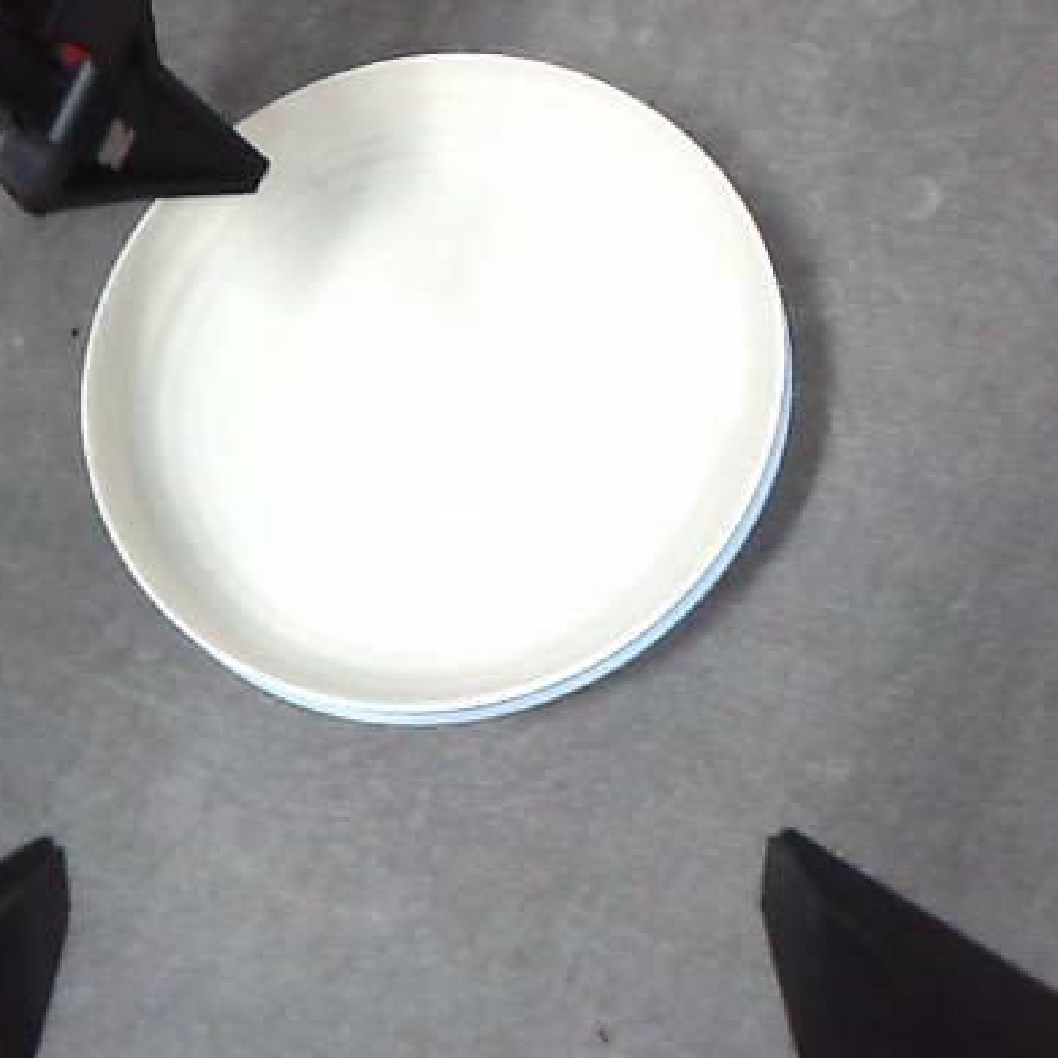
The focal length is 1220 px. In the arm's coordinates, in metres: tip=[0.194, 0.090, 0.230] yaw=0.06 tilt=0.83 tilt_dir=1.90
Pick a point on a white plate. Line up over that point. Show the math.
White plate: pixel (435, 373)
Where the gripper would land: (644, 1034)
Gap right in the image ≈ -0.049 m
Gap up in the image ≈ 0.191 m
Image right, in the arm's axes = (cos(yaw), sin(yaw)) = (cos(0.06), sin(0.06)) = (0.998, 0.060)
Image up, in the arm's axes = (-sin(yaw), cos(yaw)) = (-0.060, 0.998)
Move = gap right × image right + gap up × image up = -0.049 × (0.998, 0.060) + 0.191 × (-0.060, 0.998) = (-0.060, 0.188) m
New position = tip + move = (0.194, 0.090) + (-0.060, 0.188) = (0.134, 0.278) m
Distance to move = √((-0.060)² + 0.188²) = 0.197 m
Already lined up (within 0.02 m)? 0.197 ≥ 0.02, so no
